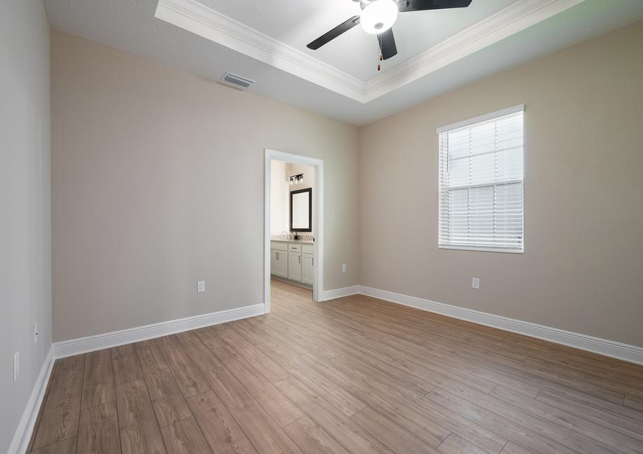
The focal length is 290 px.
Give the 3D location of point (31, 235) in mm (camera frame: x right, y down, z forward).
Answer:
(-1819, 50, 1802)

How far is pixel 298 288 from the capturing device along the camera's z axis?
532 centimetres

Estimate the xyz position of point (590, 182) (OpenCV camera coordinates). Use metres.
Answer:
(2.46, -0.41, 2.63)

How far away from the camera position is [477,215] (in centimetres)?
344

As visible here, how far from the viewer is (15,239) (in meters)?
1.48

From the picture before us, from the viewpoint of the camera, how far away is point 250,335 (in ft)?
9.84

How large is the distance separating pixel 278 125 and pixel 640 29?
141 inches

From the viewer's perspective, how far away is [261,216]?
3.73 meters

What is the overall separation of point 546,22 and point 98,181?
4152mm

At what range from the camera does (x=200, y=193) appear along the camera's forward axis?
3238 millimetres

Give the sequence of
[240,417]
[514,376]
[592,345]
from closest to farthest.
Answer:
[240,417] < [514,376] < [592,345]

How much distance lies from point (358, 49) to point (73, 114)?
2808 millimetres

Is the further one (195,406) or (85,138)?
(85,138)

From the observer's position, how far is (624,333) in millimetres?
2430

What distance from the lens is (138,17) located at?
234cm

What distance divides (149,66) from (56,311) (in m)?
2.46

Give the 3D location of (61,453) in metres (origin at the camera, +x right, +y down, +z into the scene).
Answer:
(-1.30, 1.13, 1.44)

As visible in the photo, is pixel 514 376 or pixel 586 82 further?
pixel 586 82

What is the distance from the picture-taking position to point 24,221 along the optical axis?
164cm

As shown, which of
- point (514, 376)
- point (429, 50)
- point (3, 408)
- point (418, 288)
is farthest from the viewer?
point (418, 288)

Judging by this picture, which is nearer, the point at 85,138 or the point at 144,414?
the point at 144,414

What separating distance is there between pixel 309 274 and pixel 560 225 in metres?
3.56

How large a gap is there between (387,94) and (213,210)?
2.62 meters
